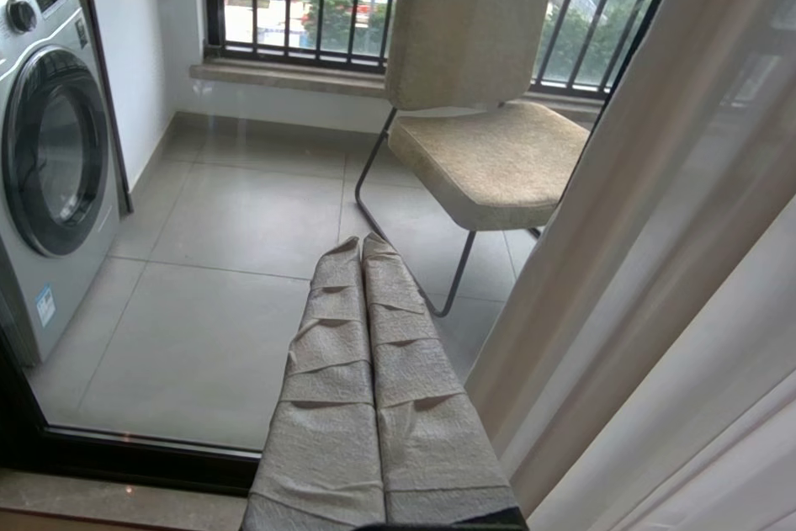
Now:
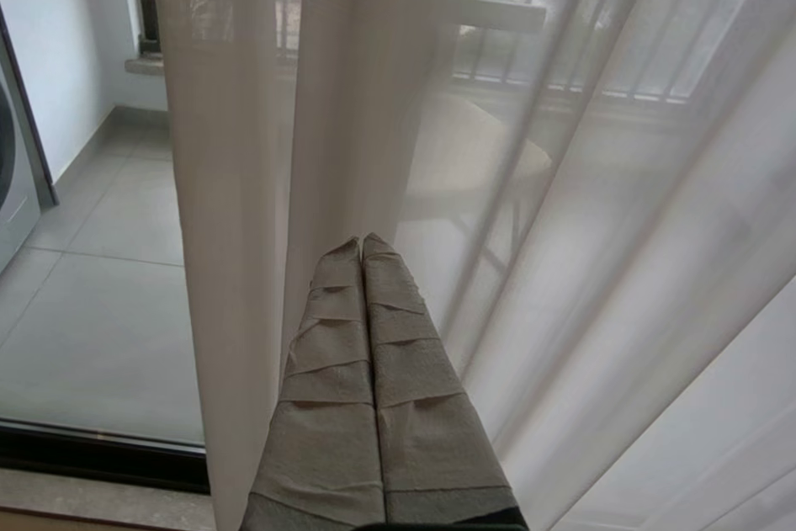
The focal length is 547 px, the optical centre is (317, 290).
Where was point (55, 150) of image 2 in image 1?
[132, 157]
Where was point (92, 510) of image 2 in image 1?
[228, 524]
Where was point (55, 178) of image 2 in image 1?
[131, 186]
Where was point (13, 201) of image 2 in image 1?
[104, 211]
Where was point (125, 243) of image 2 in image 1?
[207, 251]
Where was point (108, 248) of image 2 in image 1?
[191, 257]
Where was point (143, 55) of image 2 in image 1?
[206, 61]
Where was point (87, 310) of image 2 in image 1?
[181, 320]
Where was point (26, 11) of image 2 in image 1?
[114, 18]
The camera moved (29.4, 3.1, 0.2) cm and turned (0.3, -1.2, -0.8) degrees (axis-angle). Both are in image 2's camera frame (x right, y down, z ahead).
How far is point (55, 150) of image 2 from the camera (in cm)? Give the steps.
Match in image 1: (132, 157)
Lens distortion: small
With the camera's turn undone = (132, 157) rotated by (-0.3, 1.2, 0.8) degrees = (147, 158)
Disparity in x = 147 - 55 = 92 px
Pixels from centre = 147 - 317 = -170 px
Depth = (focal length * move right - pixels from centre * move ahead) / disparity = (547 * 29.4 - (-170) * 0.2) / 92 = (16081.8 - (-34)) / 92 = 16115.8 / 92 = 175.2 cm
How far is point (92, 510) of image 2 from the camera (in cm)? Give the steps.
Match in image 1: (228, 524)
Lens distortion: small
With the camera's turn undone = (228, 524) rotated by (-0.3, 1.2, 0.8) degrees = (236, 525)
Disparity in x = 236 - 92 = 144 px
Pixels from centre = 236 - 317 = -81 px
Depth = (focal length * move right - pixels from centre * move ahead) / disparity = (547 * 29.4 - (-81) * 0.2) / 144 = (16081.8 - (-16.2)) / 144 = 16098 / 144 = 111.8 cm
